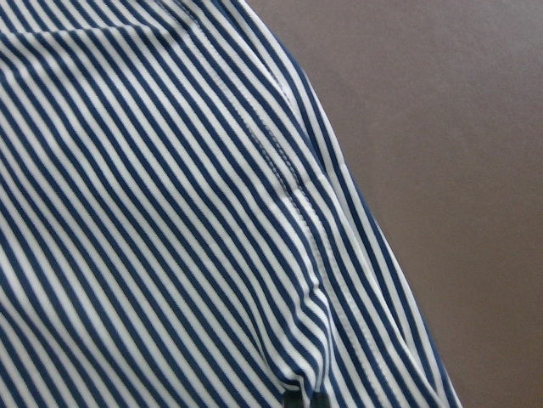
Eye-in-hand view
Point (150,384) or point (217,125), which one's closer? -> Point (150,384) is nearer the lens.
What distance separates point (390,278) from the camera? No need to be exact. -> Estimated at 16 cm.
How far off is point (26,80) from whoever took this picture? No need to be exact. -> Maybe 18 cm.
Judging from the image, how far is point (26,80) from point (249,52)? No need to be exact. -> 10 cm
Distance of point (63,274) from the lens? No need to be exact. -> I'd say 16 cm.
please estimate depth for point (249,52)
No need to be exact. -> 18 cm or so.
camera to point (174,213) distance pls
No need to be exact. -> 17 cm, roughly.
